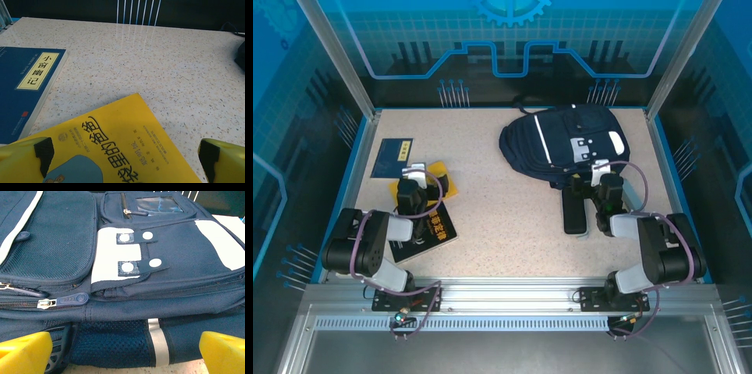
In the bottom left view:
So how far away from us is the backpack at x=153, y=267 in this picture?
Somewhere near 17cm.
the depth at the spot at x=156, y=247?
About 20cm.
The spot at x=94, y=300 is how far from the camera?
Maybe 15cm.
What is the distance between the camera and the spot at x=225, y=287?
Looks like 17cm.
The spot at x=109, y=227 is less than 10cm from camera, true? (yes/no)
No.
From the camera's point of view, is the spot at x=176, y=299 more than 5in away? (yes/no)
Yes.
